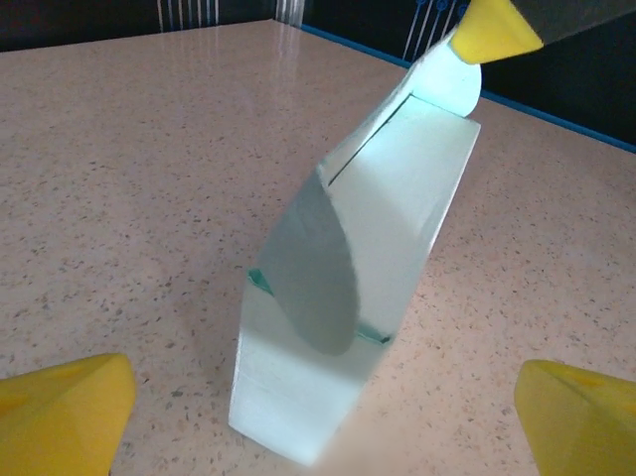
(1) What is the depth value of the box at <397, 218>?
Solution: Close to 12.5 centimetres.
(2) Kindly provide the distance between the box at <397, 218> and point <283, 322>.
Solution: Around 4.9 centimetres, point to point.
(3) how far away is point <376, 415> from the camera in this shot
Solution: It's 18.2 centimetres away.
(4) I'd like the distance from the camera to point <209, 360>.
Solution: 19.0 centimetres from the camera.
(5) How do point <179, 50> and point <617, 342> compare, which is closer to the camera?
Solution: Point <617, 342> is closer to the camera.
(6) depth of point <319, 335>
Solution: Depth: 10.1 centimetres.
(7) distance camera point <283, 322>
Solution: Close to 10.6 centimetres.
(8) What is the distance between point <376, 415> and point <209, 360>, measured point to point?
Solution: Looks like 8.5 centimetres.
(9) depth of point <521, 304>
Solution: Close to 25.5 centimetres.
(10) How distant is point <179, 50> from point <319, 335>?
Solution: I'd say 53.2 centimetres.
